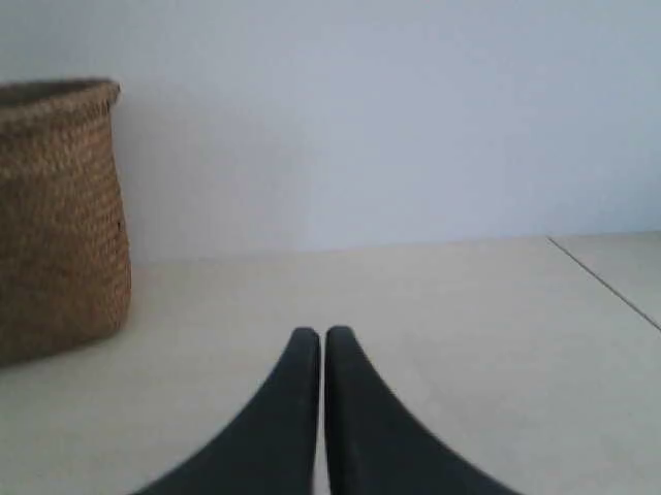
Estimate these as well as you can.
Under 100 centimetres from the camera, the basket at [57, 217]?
Yes

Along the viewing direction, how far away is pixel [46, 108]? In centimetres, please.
Approximately 41.1 centimetres

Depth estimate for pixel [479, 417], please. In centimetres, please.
Approximately 40.5 centimetres

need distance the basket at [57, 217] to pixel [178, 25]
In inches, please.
Approximately 9.6 inches

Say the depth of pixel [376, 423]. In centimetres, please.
Approximately 7.6 centimetres

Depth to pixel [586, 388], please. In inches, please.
Approximately 16.9 inches

